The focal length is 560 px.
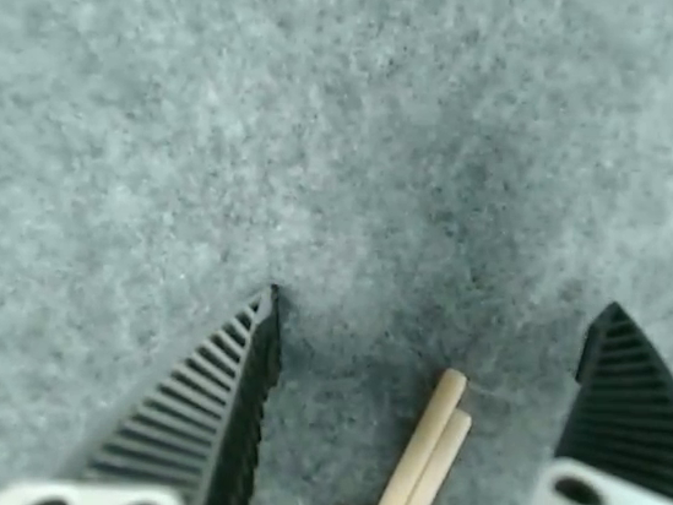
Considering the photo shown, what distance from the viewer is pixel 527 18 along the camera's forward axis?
131 mm

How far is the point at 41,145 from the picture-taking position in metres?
0.115

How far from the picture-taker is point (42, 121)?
11.5cm

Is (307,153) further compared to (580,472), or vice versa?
(307,153)

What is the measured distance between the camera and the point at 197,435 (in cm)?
8.8

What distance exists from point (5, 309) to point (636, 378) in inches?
4.86

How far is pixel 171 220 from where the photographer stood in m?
0.123

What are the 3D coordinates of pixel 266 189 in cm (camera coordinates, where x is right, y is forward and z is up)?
(-1.6, 12.6, 1.4)

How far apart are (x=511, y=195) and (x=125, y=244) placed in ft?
0.299

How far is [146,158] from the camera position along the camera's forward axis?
0.120 m

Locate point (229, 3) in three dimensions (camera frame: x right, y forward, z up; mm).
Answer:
(-23, 118, 53)

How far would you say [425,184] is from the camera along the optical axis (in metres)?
0.133

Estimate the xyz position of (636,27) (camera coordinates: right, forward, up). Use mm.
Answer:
(73, 136, 55)

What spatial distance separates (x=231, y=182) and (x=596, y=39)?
9.4 centimetres

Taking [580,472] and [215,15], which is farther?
[215,15]

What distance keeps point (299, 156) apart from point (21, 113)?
58mm

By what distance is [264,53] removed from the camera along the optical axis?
12.1 centimetres

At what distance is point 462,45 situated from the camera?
129mm

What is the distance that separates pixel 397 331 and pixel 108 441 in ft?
0.236
